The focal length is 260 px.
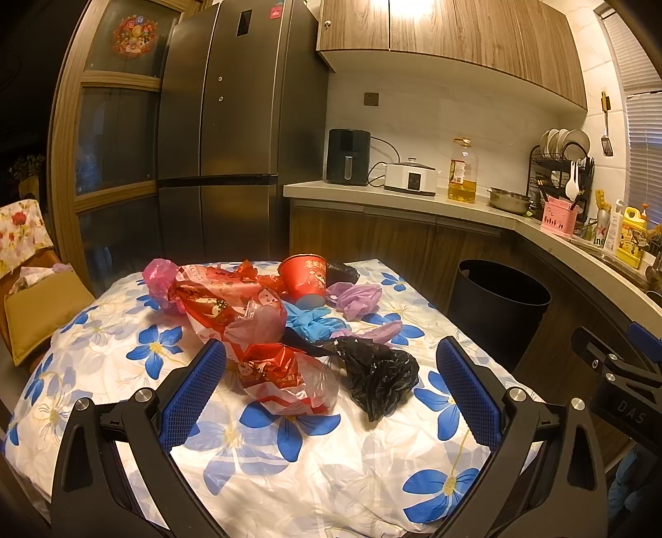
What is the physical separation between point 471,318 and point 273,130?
0.89m

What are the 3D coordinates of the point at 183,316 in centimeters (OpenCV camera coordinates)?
(-23.9, 7.4, 36.6)

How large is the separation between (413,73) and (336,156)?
2.412 feet

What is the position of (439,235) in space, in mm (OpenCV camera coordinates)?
(436, -140, 942)

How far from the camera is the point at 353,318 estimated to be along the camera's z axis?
0.40 m

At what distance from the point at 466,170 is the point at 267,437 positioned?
1345 mm

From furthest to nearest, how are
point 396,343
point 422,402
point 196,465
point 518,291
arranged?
point 518,291 > point 396,343 > point 422,402 > point 196,465

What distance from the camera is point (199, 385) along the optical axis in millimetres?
81

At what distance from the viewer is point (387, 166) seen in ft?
3.83

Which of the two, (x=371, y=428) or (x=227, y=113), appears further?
(x=227, y=113)

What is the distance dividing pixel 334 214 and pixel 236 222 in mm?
413

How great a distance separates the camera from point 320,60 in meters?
1.06

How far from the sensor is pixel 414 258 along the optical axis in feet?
3.29

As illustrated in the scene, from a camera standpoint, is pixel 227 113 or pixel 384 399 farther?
pixel 227 113

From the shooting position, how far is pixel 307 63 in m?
0.93

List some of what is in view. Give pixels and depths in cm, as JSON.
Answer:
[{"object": "scrunched black plastic bag", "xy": [379, 375], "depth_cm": 23.4}, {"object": "table", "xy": [331, 476], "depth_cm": 17.8}, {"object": "bigger red printed bag", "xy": [224, 308], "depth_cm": 23.7}, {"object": "purple bag", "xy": [356, 296], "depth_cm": 40.8}, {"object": "pink bag", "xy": [159, 282], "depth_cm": 30.5}, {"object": "red paper cup", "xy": [304, 279], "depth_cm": 40.1}]

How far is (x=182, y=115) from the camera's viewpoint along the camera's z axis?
0.88 meters

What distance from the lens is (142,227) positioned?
1.10 meters
